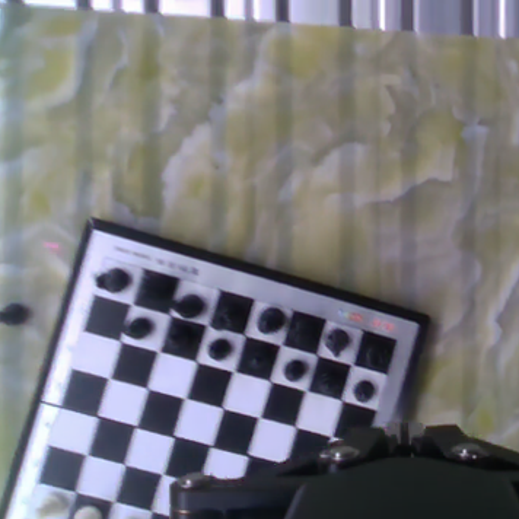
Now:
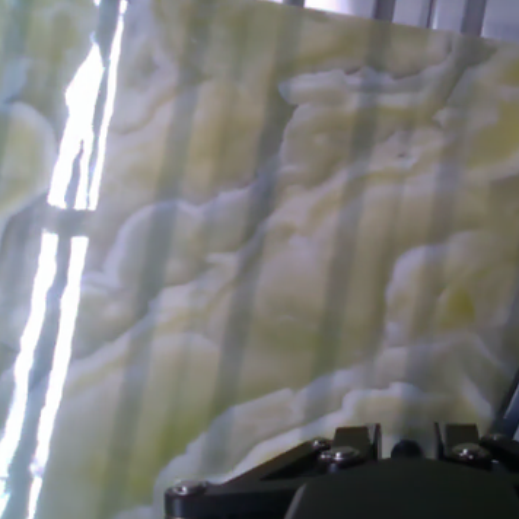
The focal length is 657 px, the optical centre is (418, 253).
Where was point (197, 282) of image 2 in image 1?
out of view
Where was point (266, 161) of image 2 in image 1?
out of view
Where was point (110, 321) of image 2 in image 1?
out of view
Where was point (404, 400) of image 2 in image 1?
[6, 276]
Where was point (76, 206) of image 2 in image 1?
out of view
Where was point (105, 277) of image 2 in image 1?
out of view
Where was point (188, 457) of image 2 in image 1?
out of view
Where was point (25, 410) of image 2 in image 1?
out of view
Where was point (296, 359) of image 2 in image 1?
out of view
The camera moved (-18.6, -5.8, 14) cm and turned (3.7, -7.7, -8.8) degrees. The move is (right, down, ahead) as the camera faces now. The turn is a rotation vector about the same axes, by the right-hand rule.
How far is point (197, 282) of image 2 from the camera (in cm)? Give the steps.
Match in image 1: out of view, so can't triangulate
Estimated depth ≈ 28.8 cm
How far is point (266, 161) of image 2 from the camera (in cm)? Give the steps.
Match in image 1: out of view, so can't triangulate
Estimated depth ≈ 29.0 cm
